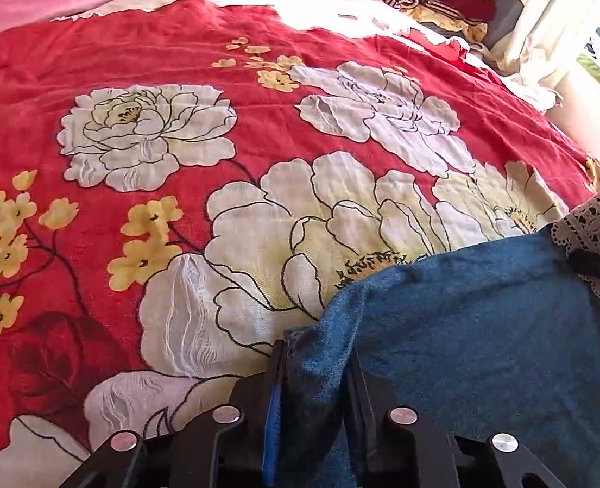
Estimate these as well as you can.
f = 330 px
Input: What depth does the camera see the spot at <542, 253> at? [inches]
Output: 6.7
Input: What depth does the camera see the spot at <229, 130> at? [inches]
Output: 7.2
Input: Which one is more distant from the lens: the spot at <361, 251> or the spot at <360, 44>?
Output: spot at <360, 44>
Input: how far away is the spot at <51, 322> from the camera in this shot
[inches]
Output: 4.0
